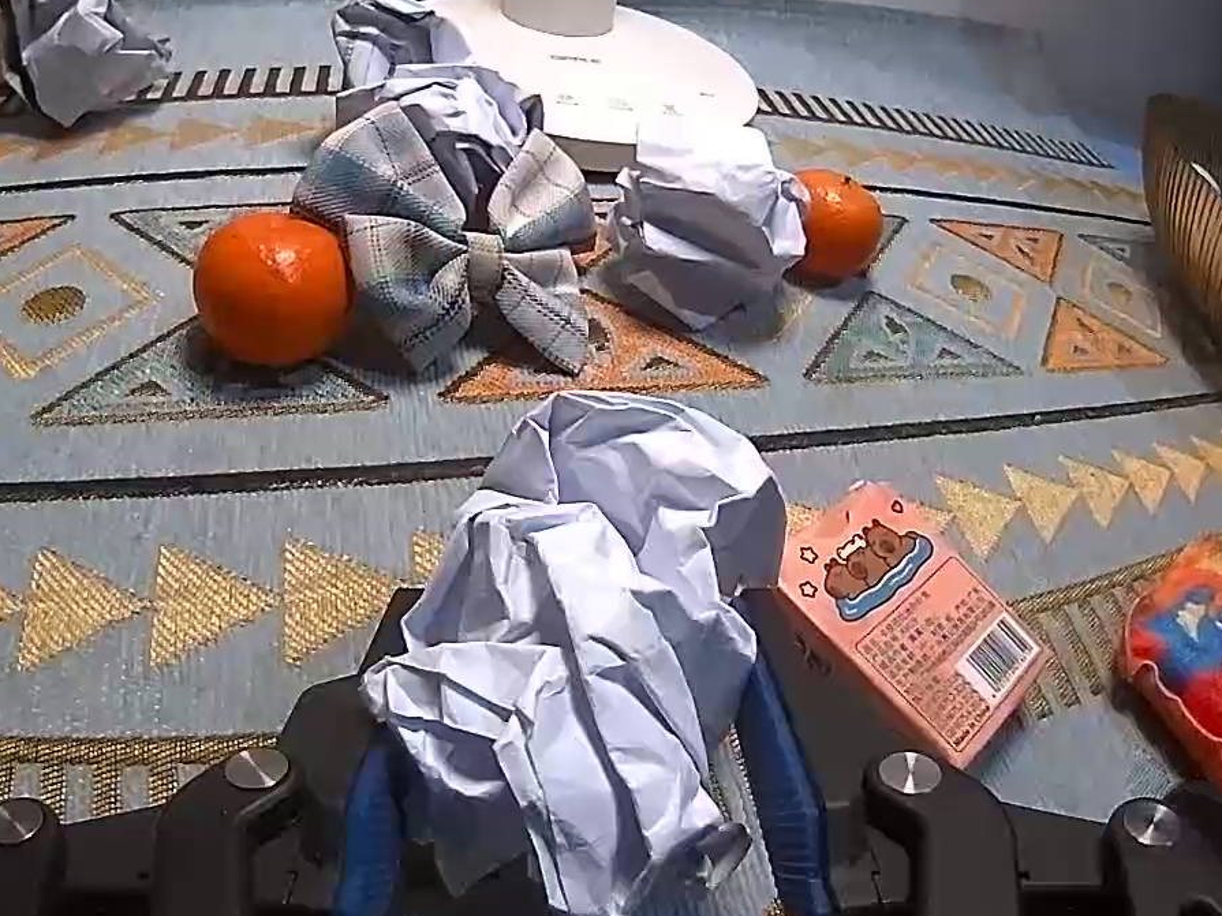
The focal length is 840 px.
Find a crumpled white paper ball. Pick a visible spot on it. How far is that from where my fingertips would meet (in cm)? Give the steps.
Where the fingertips would meet: at (576, 614), depth ≈ 13.1 cm
Crumpled white paper ball: at (589, 619), depth ≈ 9.5 cm
Forward = object depth - fingertip depth = 9.5 - 13.1 = -3.6 cm
Right of the fingertips ≈ 0.2 cm
Down from the fingertips ≈ -0.9 cm
Total distance = √(forward² + right² + down²) = √((-3.6)² + 0.2² + (-0.9)²) = 3.7 cm
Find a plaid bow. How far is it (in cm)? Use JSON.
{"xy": [452, 264], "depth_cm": 19.7}
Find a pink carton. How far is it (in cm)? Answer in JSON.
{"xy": [916, 619], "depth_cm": 15.0}
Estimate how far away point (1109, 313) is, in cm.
29.8
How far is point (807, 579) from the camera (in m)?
0.153
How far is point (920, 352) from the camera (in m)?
0.249
